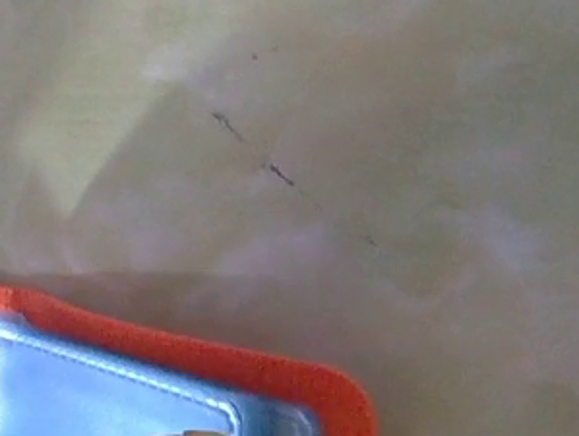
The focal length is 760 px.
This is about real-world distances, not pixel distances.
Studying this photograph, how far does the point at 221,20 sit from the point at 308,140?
2.5cm

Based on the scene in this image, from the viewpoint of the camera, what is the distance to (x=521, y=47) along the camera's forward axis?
0.350 ft

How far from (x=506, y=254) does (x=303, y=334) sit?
33 millimetres

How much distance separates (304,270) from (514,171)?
0.111 ft

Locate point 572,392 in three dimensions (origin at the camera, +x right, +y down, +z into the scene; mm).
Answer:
(37, 23, 107)

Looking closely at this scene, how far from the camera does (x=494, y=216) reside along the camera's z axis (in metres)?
0.109

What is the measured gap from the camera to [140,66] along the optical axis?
12.9 centimetres

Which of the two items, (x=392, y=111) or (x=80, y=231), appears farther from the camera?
(x=80, y=231)

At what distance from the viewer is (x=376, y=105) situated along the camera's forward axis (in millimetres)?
114

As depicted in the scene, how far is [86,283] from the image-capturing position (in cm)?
13.6

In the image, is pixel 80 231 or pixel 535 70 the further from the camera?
pixel 80 231

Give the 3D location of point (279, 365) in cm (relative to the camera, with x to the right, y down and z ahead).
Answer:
(-0.2, 2.3, 12.1)

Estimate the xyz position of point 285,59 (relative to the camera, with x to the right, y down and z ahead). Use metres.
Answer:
(-0.001, -0.025, 0.119)

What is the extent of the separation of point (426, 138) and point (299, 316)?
0.034 m

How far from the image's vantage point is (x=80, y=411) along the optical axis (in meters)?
0.132

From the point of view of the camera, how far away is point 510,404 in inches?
4.35

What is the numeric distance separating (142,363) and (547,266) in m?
0.065

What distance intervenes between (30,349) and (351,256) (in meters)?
0.063

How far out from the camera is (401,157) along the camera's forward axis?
11.4 centimetres

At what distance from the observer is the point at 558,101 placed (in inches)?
4.15

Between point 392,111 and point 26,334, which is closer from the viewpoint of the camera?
point 392,111
